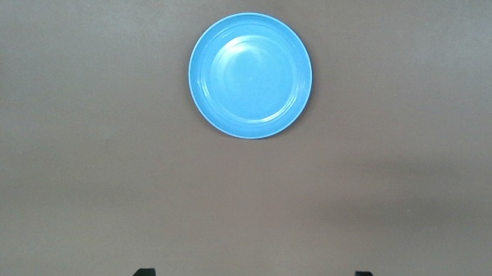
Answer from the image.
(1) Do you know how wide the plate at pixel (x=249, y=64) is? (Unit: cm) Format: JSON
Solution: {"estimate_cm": 19.8}
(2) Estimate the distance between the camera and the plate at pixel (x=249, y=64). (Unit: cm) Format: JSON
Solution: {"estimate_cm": 55.1}
